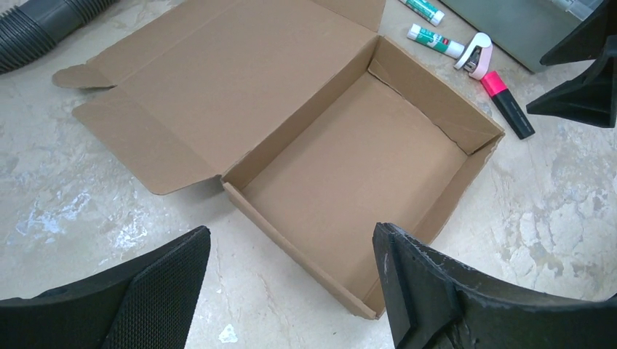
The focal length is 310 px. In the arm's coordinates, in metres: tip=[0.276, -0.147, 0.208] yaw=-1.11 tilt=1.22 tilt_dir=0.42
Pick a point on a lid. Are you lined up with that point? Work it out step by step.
Lid: pixel (217, 70)
Where the gripper would land if it went straight down: (279, 267)
Offset right in the picture ≈ -0.082 m
Offset up in the picture ≈ 0.209 m
Picture right, in the arm's axes = (cos(yaw), sin(yaw)) = (cos(-1.11), sin(-1.11)) = (0.445, -0.896)
Picture up, in the arm's axes = (-sin(yaw), cos(yaw)) = (0.896, 0.445)
Move = offset right * picture right + offset up * picture up = -0.082 * (0.445, -0.896) + 0.209 * (0.896, 0.445) = (0.151, 0.166) m
Goal = tip + move = (0.276, -0.147) + (0.151, 0.166) = (0.427, 0.019) m
Distance to move = sqrt(0.151^2 + 0.166^2) = 0.224 m
Lined up (within 0.02 m)? 0.224 >= 0.02, so no
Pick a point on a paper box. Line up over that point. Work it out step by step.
Paper box: pixel (266, 96)
Where the gripper would land if it went straight down: (279, 267)
Offset right in the picture ≈ -0.023 m
Offset up in the picture ≈ 0.171 m
Picture right, in the arm's axes = (cos(yaw), sin(yaw)) = (cos(-1.11), sin(-1.11)) = (0.445, -0.896)
Picture up, in the arm's axes = (-sin(yaw), cos(yaw)) = (0.896, 0.445)
Move = offset right * picture right + offset up * picture up = -0.023 * (0.445, -0.896) + 0.171 * (0.896, 0.445) = (0.143, 0.097) m
Goal = tip + move = (0.276, -0.147) + (0.143, 0.097) = (0.419, -0.050) m
Distance to move = sqrt(0.143^2 + 0.097^2) = 0.173 m
Lined up to begin with (within 0.02 m)? 0.173 >= 0.02, so no
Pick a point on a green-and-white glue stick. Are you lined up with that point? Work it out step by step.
Green-and-white glue stick: pixel (446, 46)
Where the gripper would land if it went straight down: (279, 267)
Offset right in the picture ≈ 0.224 m
Offset up in the picture ≈ 0.309 m
Picture right, in the arm's axes = (cos(yaw), sin(yaw)) = (cos(-1.11), sin(-1.11)) = (0.445, -0.896)
Picture up, in the arm's axes = (-sin(yaw), cos(yaw)) = (0.896, 0.445)
Move = offset right * picture right + offset up * picture up = 0.224 * (0.445, -0.896) + 0.309 * (0.896, 0.445) = (0.377, -0.063) m
Goal = tip + move = (0.276, -0.147) + (0.377, -0.063) = (0.653, -0.210) m
Distance to move = sqrt(0.377^2 + (-0.063)^2) = 0.382 m
Lined up (within 0.02 m)? 0.382 >= 0.02, so no
